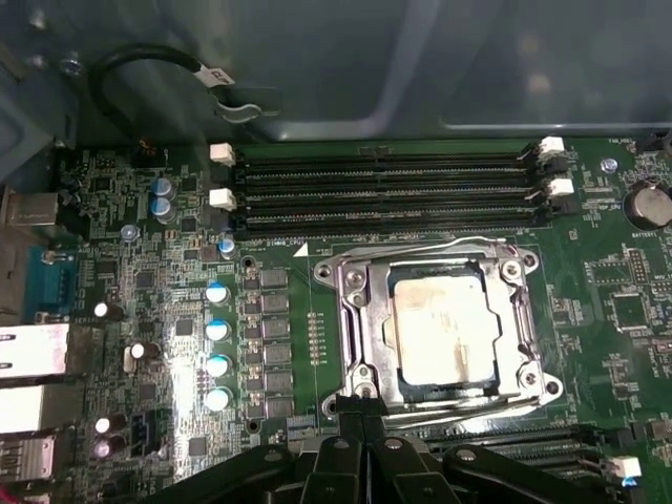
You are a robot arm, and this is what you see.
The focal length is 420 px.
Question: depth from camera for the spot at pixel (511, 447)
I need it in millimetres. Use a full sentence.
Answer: The z-distance from the camera to the spot at pixel (511, 447) is 171 mm.

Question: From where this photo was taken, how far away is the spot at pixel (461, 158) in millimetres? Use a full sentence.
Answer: The spot at pixel (461, 158) is at a depth of 199 mm.

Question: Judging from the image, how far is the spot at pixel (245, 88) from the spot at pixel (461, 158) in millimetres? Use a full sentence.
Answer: Going straight from the spot at pixel (245, 88) to the spot at pixel (461, 158) covers 104 mm.

